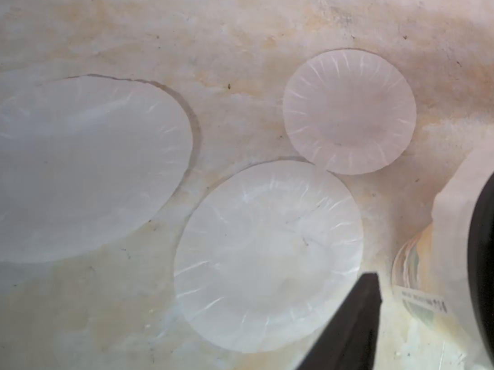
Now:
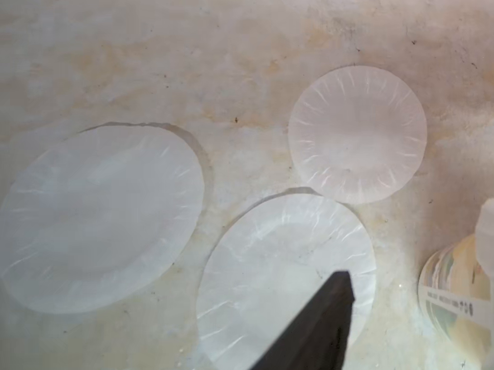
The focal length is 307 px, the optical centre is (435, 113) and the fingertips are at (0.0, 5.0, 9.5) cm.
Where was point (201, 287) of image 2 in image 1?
[180, 246]
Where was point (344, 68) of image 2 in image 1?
[339, 50]
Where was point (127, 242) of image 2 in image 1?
[101, 194]
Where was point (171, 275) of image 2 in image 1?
[147, 232]
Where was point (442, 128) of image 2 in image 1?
[429, 115]
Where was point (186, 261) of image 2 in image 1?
[164, 218]
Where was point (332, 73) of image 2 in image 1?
[328, 54]
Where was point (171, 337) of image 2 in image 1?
[141, 296]
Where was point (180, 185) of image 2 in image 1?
[165, 141]
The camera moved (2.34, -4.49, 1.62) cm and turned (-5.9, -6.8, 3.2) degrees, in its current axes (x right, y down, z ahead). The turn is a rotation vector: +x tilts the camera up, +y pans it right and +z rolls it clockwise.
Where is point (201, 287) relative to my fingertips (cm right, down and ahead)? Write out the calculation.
Match in image 1: (180, 246)
Lens distortion: small
Without the rotation = (180, 246) rotated by (5.9, 6.8, -3.2) degrees = (250, 212)
Disparity in y = 212 − 287 = -75 px
Pixels from centre = 212 − 113 = 99 px
Depth = (focal length × move down − pixels from centre × move ahead) / disparity = (307 × (-4.49) − 99 × 1.62) / (-75) = (-1378.43 − 160.38) / (-75) = -1538.81 / (-75) = 20.5 cm
Right of the camera ≈ -15.7 cm
Down from the camera ≈ 10.9 cm
Offset = (right, down, depth) − fingertips = (-15.7, 10.9, 20.5) − (0.0, 5.0, 9.5) = (-15.7, 5.9, 11.0) cm
Would closing now pinch that exact spot? no
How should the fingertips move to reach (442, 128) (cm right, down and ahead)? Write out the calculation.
Match in image 1: (429, 115)
Lens distortion: small
Without the rotation = (429, 115) rotated by (5.9, 6.8, -3.2) degrees = (465, 83)
Disparity in y = 83 − 128 = -45 px
Pixels from centre = 83 − 113 = -30 px
Depth = (focal length × move down − pixels from centre × move ahead) / disparity = (307 × (-4.49) − (-30) × 1.62) / (-45) = (-1378.43 − (-48.6)) / (-45) = -1329.83 / (-45) = 29.6 cm
Right of the camera = (x − centre x) × depth / focal length = (442 − 435) × 29.6 / 307 = 0.7 cm
Down from the camera = (y − centre y) × depth / focal length = (128 − 113) × 29.6 / 307 = 1.4 cm
Offset = (right, down, depth) − fingertips = (0.7, 1.4, 29.6) − (0.0, 5.0, 9.5) = (0.7, -3.6, 20.1) cm
Would closing now pinch that exact spot? no
